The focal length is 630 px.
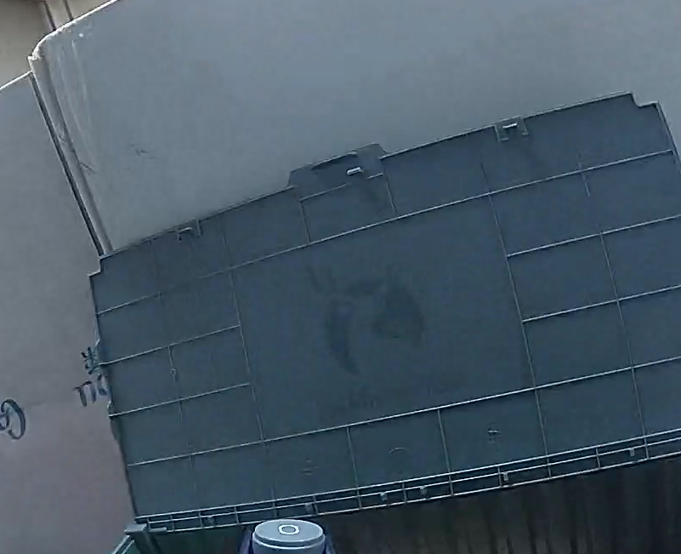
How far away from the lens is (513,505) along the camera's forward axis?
17.0 cm

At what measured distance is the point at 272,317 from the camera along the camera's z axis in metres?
0.199

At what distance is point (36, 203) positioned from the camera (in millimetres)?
247

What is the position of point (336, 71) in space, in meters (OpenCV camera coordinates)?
(0.000, -0.068, 0.204)

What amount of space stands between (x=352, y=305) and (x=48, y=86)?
0.463ft

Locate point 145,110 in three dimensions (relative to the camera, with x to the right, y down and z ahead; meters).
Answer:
(-0.066, -0.061, 0.212)

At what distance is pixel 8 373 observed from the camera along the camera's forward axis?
264mm

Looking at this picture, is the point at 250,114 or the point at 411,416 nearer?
the point at 411,416

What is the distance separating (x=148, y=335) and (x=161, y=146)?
6.7 centimetres

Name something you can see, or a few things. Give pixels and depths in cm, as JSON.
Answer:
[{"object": "box lid", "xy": [416, 349], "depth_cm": 18.3}]

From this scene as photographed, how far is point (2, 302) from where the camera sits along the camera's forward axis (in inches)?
10.10

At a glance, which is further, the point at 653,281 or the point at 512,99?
the point at 512,99

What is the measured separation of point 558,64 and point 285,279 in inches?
4.63

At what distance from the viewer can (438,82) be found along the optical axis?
7.98 inches

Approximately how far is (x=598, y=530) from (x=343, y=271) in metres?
0.109

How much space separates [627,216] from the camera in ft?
0.547

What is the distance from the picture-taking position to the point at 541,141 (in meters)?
0.177

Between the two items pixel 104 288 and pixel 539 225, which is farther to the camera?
pixel 104 288
